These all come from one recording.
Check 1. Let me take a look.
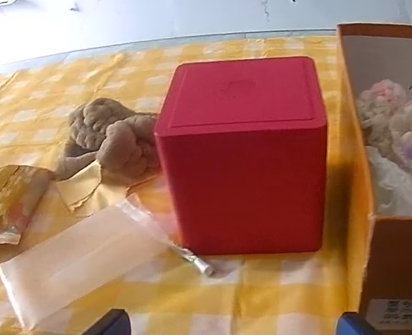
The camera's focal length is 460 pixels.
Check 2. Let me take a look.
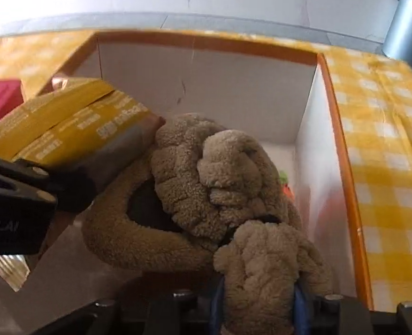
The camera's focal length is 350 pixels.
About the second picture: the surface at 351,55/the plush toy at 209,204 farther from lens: the surface at 351,55
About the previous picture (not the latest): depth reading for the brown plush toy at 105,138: 48 centimetres
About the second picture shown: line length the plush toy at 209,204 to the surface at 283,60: 20 centimetres
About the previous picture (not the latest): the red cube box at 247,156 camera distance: 32 centimetres
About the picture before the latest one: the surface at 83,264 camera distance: 38 centimetres
